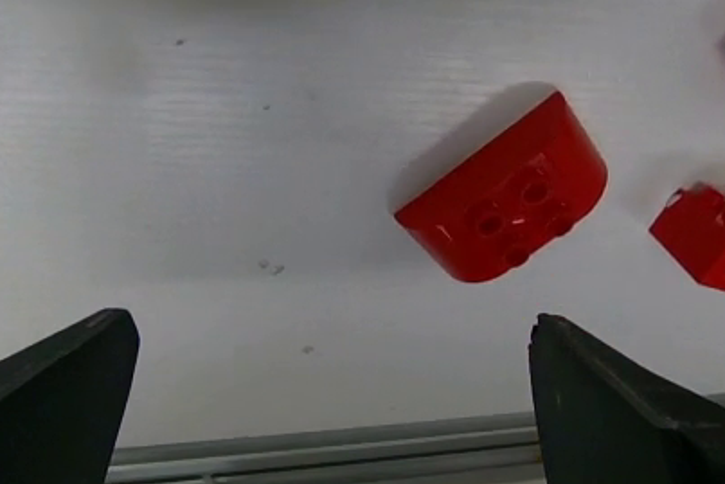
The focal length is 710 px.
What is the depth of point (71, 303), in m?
0.221
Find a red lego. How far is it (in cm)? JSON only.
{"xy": [531, 182], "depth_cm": 20.2}
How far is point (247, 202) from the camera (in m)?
0.212
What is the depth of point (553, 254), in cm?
25.0
